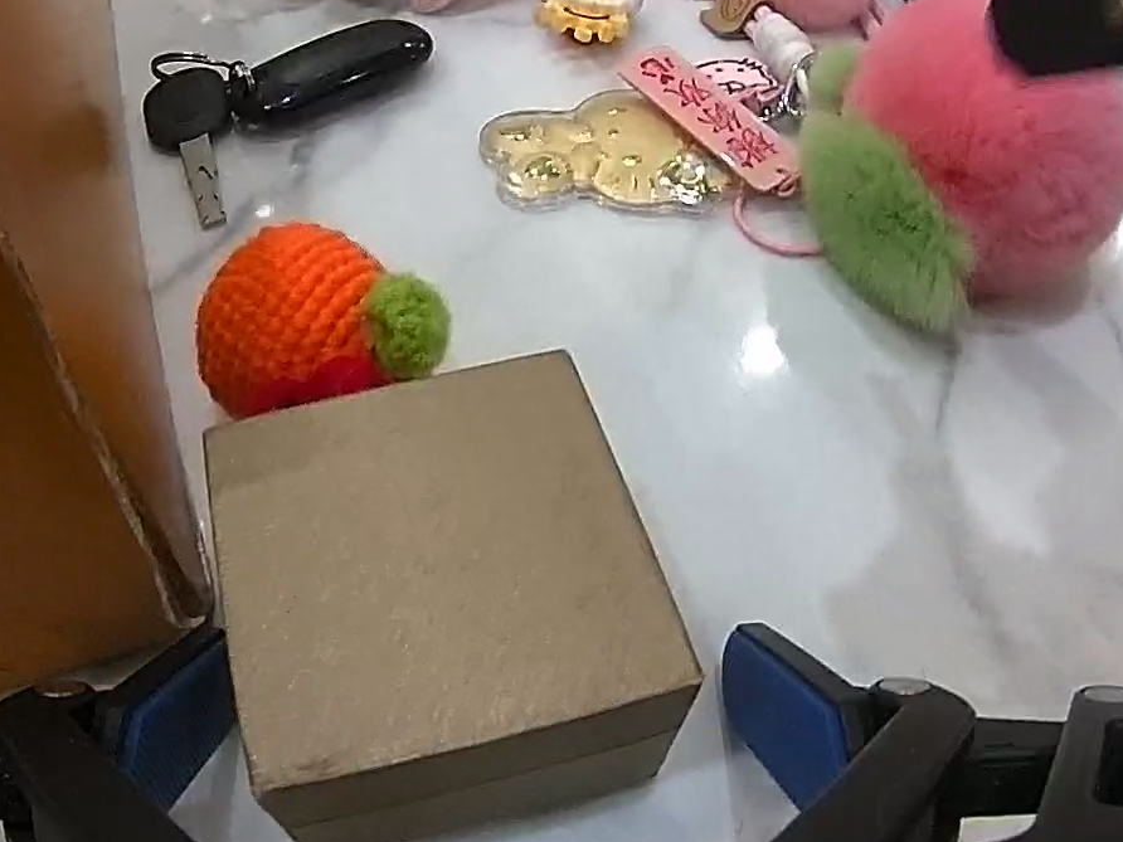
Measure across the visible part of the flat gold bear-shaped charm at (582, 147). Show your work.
Physical span ≈ 5.9 cm
Edge pixels: (479, 142), (702, 153)
Apparent span = sqrt((702 - 479)^2 + (153 - 142)^2) = 223 px
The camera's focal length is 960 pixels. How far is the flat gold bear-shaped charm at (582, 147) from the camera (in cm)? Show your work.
Distance from the camera = focal length * physical span / apparent span = 960 * 5.9 / 223 = 25.4 cm
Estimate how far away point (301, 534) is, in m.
0.125
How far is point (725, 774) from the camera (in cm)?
14.7
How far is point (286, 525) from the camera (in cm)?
12.5
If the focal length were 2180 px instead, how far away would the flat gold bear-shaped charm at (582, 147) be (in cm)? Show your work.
Distance from the camera = focal length * physical span / apparent span = 2180 * 5.9 / 223 = 57.7 cm
